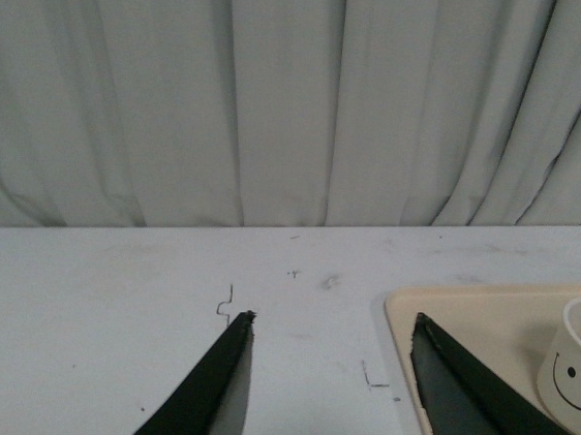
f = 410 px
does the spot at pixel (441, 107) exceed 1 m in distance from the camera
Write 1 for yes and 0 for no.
0
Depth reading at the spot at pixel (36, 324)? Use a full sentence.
Looking through the camera, the spot at pixel (36, 324) is about 0.440 m away.
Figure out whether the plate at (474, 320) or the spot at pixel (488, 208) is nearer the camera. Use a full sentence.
Between the spot at pixel (488, 208) and the plate at (474, 320), the lens is nearest to the plate at (474, 320).
